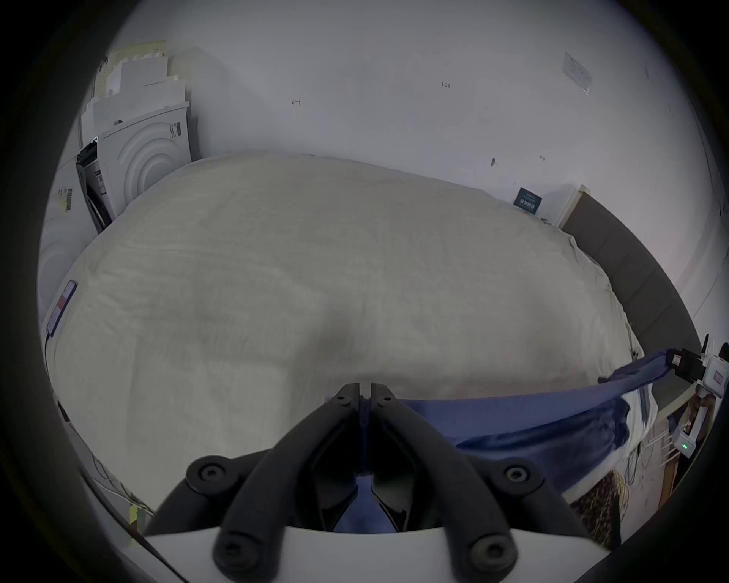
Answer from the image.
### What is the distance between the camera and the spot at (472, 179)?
914 mm

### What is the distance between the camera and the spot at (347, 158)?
914 mm

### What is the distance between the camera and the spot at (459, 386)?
248 mm

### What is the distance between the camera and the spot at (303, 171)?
653 mm

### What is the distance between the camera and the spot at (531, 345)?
313 mm

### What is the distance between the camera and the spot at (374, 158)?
905 mm

